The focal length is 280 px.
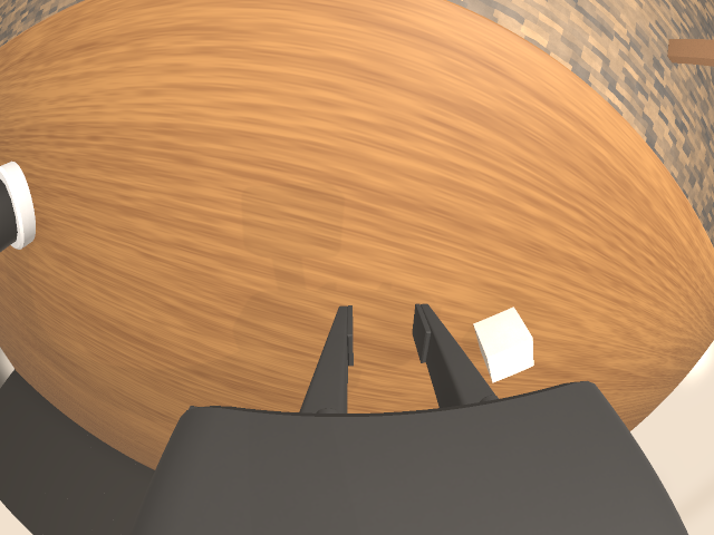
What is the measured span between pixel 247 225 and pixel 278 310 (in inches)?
2.24

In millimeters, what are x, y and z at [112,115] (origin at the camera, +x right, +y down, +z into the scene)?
(-145, -90, 102)

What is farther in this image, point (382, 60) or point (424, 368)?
point (424, 368)

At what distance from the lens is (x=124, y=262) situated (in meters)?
0.153

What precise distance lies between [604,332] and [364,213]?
236 millimetres

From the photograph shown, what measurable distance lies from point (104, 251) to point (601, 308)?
38.8 centimetres

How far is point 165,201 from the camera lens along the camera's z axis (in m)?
0.131

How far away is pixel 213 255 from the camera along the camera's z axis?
148 mm

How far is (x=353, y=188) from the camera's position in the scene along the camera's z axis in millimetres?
128

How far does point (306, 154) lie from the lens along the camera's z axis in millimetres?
120

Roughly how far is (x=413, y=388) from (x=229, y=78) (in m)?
0.235

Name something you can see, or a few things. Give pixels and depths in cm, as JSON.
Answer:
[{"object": "block", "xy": [504, 344], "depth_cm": 14.2}]

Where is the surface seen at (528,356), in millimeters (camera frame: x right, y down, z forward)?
(105, 54, 143)

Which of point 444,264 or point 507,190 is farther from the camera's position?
point 444,264

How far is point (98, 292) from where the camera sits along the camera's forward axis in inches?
6.70

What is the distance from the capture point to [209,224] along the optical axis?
0.455 feet

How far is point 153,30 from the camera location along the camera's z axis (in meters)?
0.081

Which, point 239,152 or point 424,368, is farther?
point 424,368
